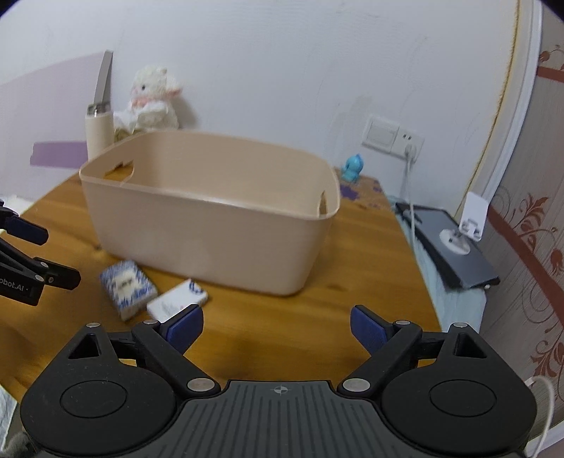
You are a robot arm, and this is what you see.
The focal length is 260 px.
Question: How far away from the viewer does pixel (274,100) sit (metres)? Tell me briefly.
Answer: About 0.605 metres from the camera.

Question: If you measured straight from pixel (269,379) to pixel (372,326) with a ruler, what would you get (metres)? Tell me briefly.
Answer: 0.145 metres

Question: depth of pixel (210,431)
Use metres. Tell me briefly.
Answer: Approximately 0.042 metres.

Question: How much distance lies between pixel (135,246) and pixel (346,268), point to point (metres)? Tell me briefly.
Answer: Roughly 0.275 metres in a straight line.

